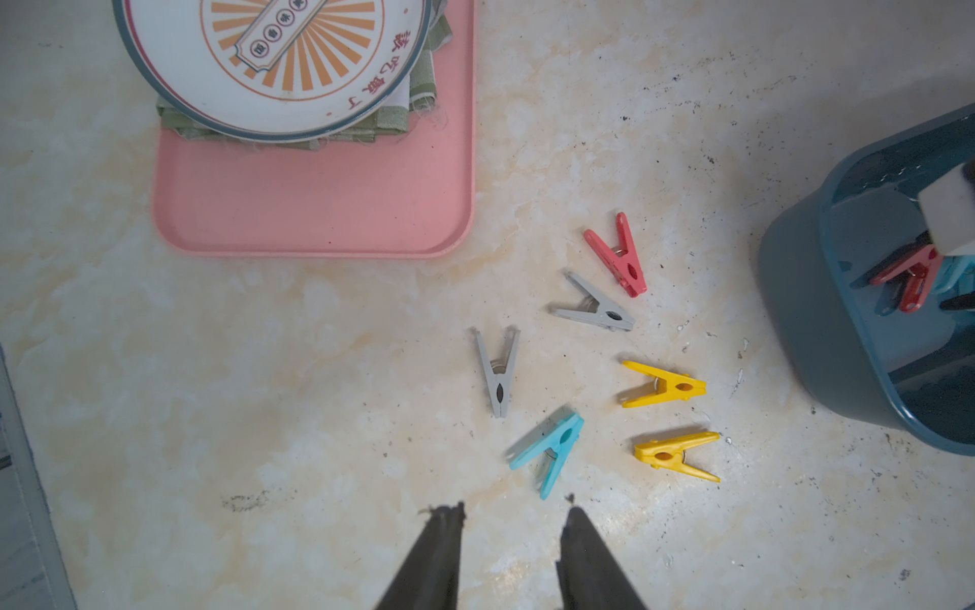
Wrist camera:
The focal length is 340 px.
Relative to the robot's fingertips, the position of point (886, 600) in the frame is lower.
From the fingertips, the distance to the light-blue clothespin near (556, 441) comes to 133 mm.
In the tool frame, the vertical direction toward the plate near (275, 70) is up.
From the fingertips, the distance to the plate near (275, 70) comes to 297 mm.
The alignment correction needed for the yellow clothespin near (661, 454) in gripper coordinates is 109 mm right and 89 mm down.
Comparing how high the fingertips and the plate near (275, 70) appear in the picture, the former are lower.
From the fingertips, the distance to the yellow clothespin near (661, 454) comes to 175 mm.
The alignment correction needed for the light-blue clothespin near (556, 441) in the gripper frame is 38 mm right and 77 mm down.
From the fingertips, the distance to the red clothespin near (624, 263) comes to 185 mm.
